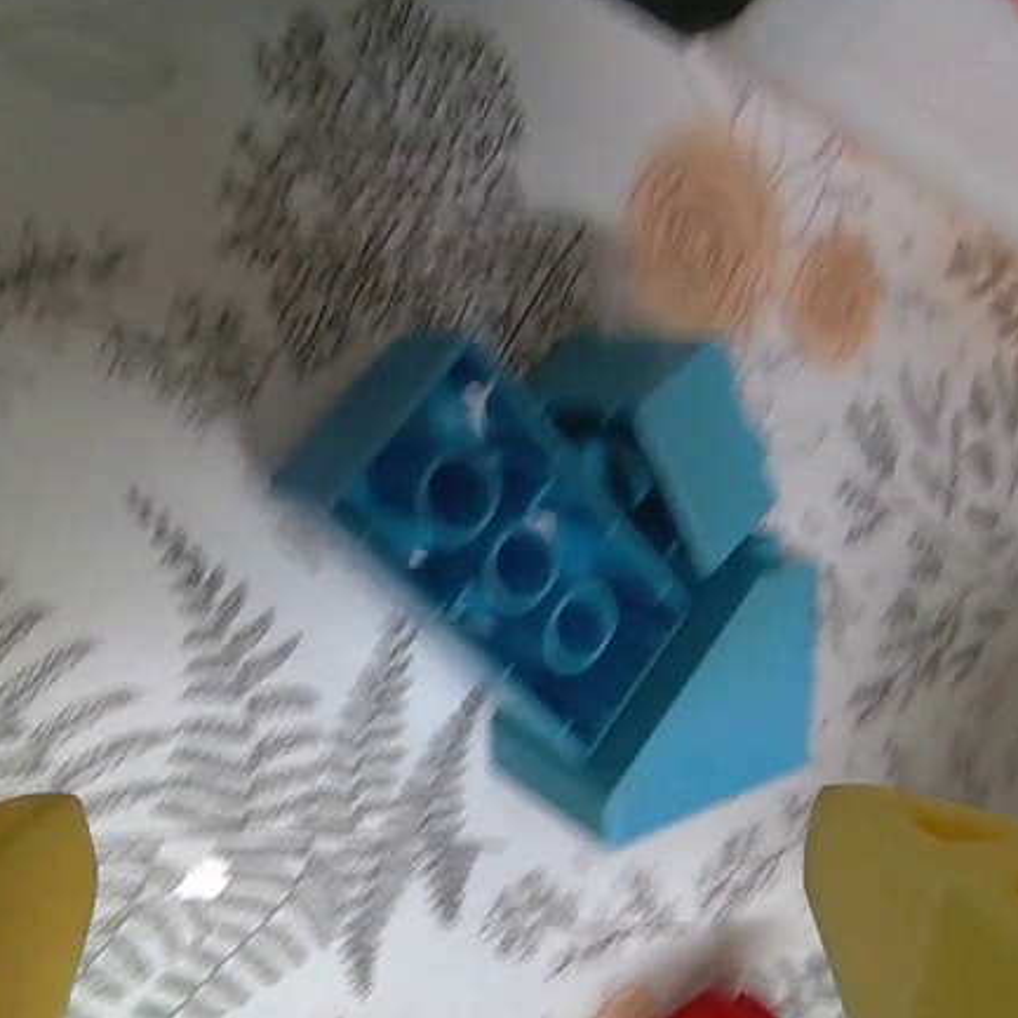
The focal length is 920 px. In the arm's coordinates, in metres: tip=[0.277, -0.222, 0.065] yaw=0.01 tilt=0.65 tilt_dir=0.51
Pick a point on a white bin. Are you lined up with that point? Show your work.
White bin: pixel (946, 95)
Where the gripper would land if lowered straight down: (254, 679)
Gap right in the image ≈ 0.103 m
Gap up in the image ≈ 0.087 m
Image right, in the arm's axes = (cos(yaw), sin(yaw)) = (cos(0.01), sin(0.01)) = (1.000, 0.010)
Image up, in the arm's axes = (-sin(yaw), cos(yaw)) = (-0.010, 1.000)
Move = gap right × image right + gap up × image up = 0.103 × (1.000, 0.010) + 0.087 × (-0.010, 1.000) = (0.102, 0.088) m
New position = tip + move = (0.277, -0.222) + (0.102, 0.088) = (0.379, -0.134) m
Length of the move = √(0.102² + 0.088²) = 0.135 m
Lined up (within 0.02 m)? 0.135 ≥ 0.02, so no
